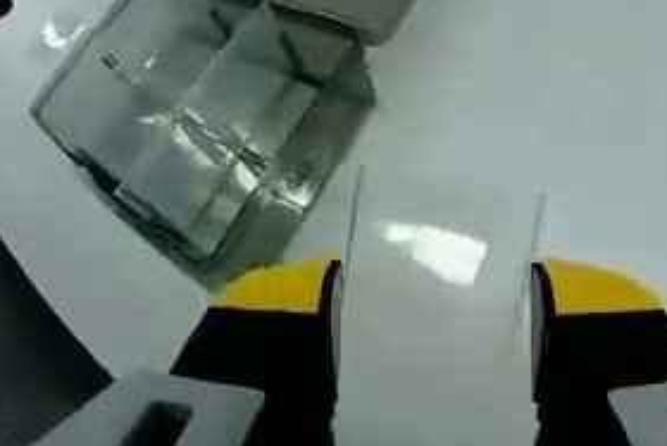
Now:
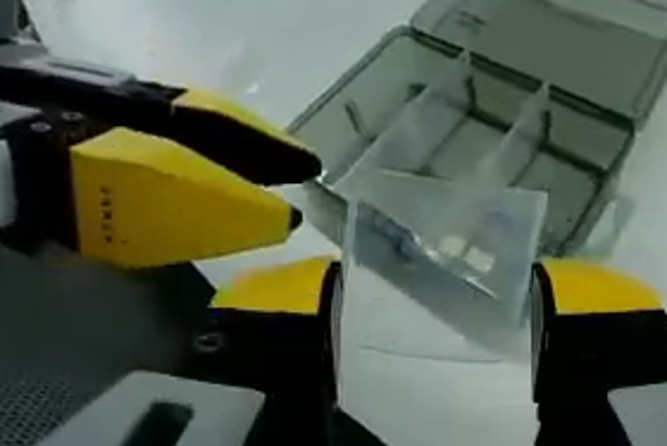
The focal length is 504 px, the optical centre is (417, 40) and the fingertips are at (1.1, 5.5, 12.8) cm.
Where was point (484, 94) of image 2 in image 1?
[232, 23]
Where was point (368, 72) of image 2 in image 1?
[119, 21]
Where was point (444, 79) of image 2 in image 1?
[194, 16]
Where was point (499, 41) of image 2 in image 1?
out of view
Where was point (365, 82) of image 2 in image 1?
[118, 31]
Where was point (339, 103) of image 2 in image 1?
[94, 57]
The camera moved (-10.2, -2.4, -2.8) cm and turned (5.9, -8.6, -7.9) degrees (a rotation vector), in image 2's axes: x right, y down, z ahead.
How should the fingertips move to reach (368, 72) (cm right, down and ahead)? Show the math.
Same point in image 1: (119, 21)
Lens distortion: too large to triangulate
Depth by eye ≈ 31.1 cm
Right of the camera = (x − centre x) × depth / focal length = (368 − 417) × 31.1 / 504 = -3.0 cm
Down from the camera = (y − centre y) × depth / focal length = (72 − 40) × 31.1 / 504 = 2.0 cm
From the fingertips = (right, down, depth) − fingertips = (-3.0, 2.0, 31.1) − (1.1, 5.5, 12.8) = (-4.1, -3.5, 18.3) cm
Is that point where the fingertips would close? no
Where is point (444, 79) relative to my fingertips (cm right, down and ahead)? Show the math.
Same point in image 1: (194, 16)
Lens distortion: too large to triangulate
Depth by eye ≈ 27.9 cm
Right of the camera = (x − centre x) × depth / focal length = (444 − 417) × 27.9 / 504 = 1.5 cm
Down from the camera = (y − centre y) × depth / focal length = (79 − 40) × 27.9 / 504 = 2.2 cm
From the fingertips = (right, down, depth) − fingertips = (1.5, 2.2, 27.9) − (1.1, 5.5, 12.8) = (0.4, -3.3, 15.1) cm
Is that point where the fingertips would close? no
